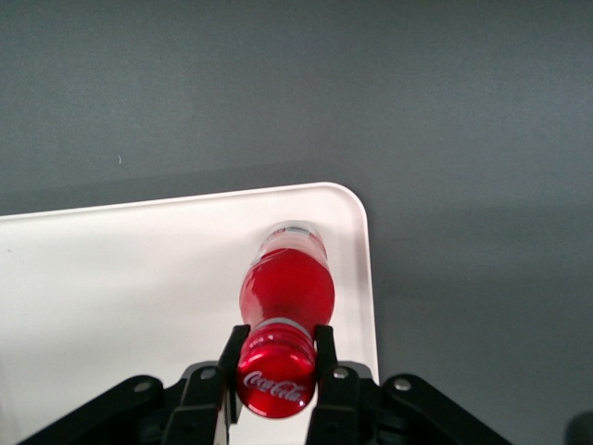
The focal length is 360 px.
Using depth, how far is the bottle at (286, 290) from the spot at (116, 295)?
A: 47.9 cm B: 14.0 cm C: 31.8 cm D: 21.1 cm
D
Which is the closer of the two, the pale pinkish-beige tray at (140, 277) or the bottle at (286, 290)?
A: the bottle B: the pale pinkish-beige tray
A
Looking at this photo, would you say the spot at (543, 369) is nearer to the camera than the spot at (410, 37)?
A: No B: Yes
A
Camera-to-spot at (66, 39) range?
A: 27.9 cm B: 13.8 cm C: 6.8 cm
A
